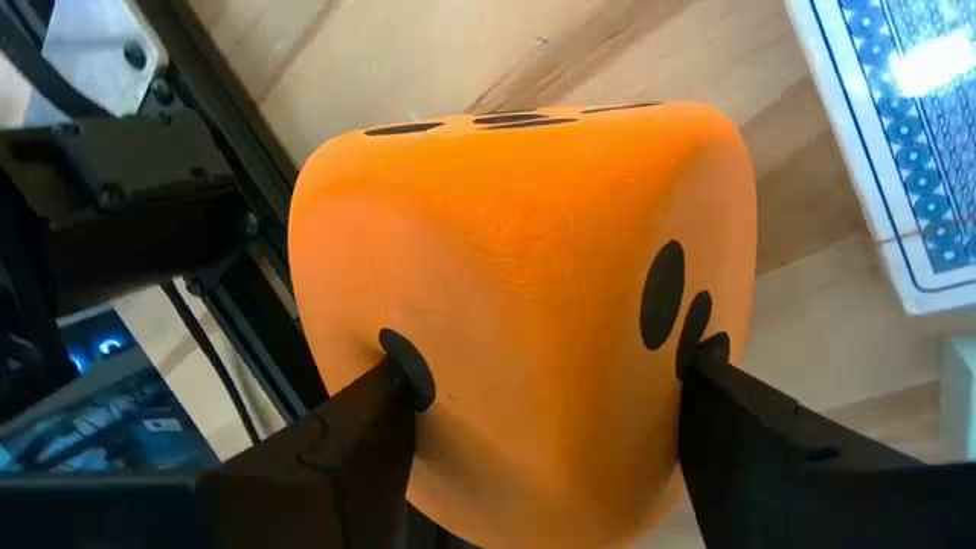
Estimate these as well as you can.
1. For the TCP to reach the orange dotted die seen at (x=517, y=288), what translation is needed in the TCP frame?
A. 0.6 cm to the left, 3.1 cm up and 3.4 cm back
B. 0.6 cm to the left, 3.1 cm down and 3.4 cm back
A
